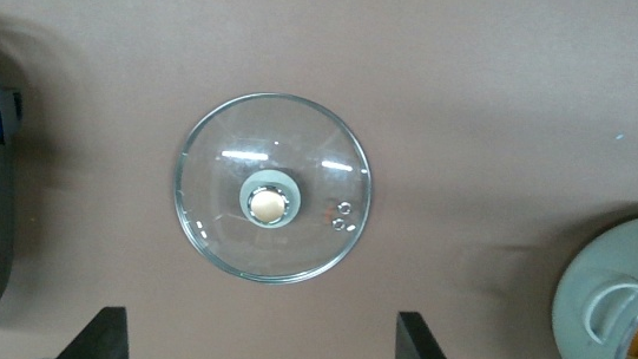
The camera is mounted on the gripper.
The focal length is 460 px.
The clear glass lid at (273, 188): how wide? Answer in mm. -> 242
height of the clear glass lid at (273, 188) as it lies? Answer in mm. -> 62
